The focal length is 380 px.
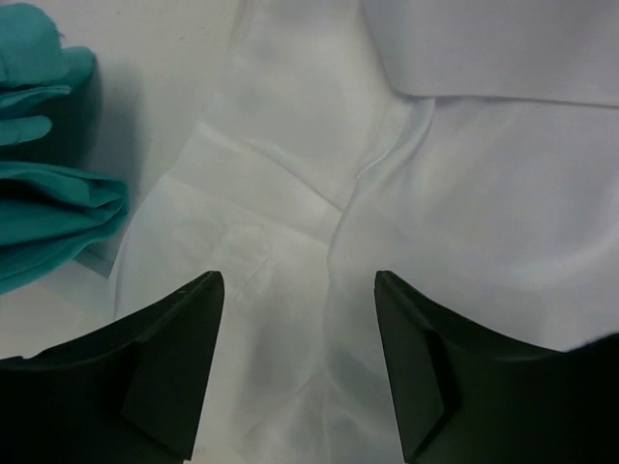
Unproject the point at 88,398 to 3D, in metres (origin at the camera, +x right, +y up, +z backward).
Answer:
(-0.037, -0.027, -0.062)

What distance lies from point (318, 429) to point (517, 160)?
190mm

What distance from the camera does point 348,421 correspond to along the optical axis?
21.9cm

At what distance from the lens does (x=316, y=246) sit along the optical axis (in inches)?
8.47

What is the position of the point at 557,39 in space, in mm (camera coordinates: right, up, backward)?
(111, 90, -169)

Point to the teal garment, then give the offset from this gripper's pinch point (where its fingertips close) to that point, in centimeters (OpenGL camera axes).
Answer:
[48,203], offset (-13.7, 3.5, -5.3)

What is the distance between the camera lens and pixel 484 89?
0.590 ft

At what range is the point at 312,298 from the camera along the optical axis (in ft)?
0.72

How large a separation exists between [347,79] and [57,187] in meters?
0.16

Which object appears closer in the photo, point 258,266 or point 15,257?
point 15,257

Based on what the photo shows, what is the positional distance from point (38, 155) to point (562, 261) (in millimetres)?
330

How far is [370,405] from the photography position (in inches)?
8.30

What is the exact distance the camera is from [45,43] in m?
0.17

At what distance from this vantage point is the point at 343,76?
0.647ft

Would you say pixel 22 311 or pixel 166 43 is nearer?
pixel 166 43

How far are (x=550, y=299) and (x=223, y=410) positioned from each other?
207 mm

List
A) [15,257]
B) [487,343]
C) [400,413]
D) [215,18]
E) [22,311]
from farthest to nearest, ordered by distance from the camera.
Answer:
[22,311] > [215,18] > [15,257] > [400,413] > [487,343]

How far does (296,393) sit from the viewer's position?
23.4 cm
